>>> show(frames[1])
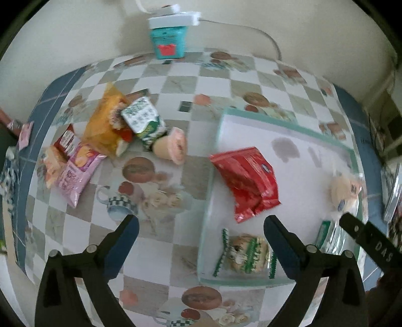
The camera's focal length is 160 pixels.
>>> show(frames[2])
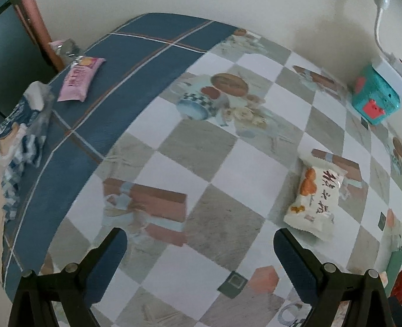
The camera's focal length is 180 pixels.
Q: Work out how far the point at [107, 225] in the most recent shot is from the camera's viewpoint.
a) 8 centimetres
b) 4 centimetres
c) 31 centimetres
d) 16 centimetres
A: d)
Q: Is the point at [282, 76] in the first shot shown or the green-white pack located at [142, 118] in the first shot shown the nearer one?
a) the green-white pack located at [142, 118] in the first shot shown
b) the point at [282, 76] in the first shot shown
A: a)
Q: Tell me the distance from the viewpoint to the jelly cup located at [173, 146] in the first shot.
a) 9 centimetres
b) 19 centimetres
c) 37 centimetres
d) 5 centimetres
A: b)
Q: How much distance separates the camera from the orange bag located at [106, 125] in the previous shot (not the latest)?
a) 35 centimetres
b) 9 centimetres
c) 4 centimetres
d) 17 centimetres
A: d)
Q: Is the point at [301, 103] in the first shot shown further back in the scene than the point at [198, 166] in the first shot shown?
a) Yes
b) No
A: a)
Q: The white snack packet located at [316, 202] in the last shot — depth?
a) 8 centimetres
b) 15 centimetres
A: b)
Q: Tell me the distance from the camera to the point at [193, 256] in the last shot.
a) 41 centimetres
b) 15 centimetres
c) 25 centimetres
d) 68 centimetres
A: b)
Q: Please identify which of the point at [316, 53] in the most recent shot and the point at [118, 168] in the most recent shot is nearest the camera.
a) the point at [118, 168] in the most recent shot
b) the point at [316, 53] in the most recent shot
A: a)
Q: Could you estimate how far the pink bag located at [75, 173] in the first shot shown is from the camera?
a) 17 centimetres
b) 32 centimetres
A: a)
